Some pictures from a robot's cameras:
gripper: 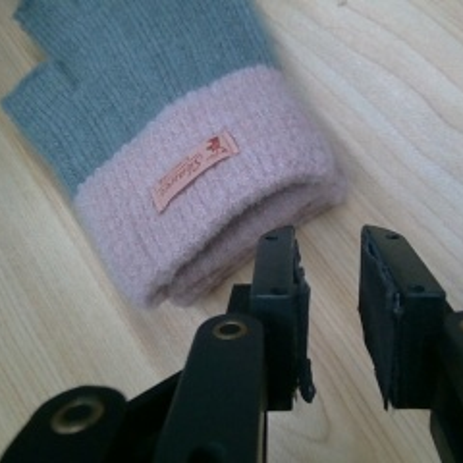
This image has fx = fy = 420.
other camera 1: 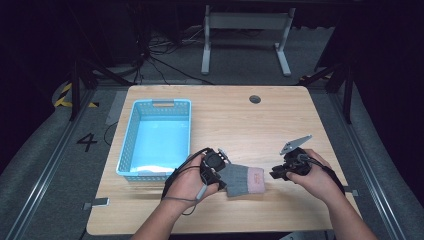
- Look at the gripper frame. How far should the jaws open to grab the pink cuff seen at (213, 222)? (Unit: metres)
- Around 0.079 m.
